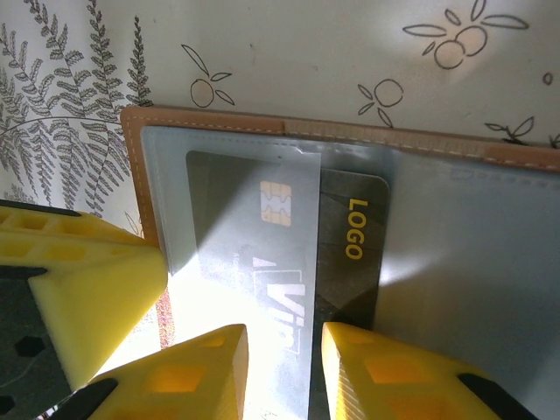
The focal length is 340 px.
Prompt: What is the direct line distance between the spot at pixel (255, 38) and the spot at pixel (493, 101)?
A) 3.2 centimetres
B) 9.1 centimetres
C) 15.5 centimetres
D) 5.4 centimetres
Response: D

Prompt: What is the direct line distance between the spot at pixel (472, 408) and the spot at pixel (109, 381)?
A) 23.9 centimetres
B) 12.2 centimetres
C) 6.3 centimetres
Response: C

Prompt: What is the direct line distance between the spot at pixel (370, 39) and the spot at pixel (265, 217)?
A) 1.6 centimetres
B) 4.8 centimetres
C) 8.2 centimetres
D) 2.8 centimetres
Response: B

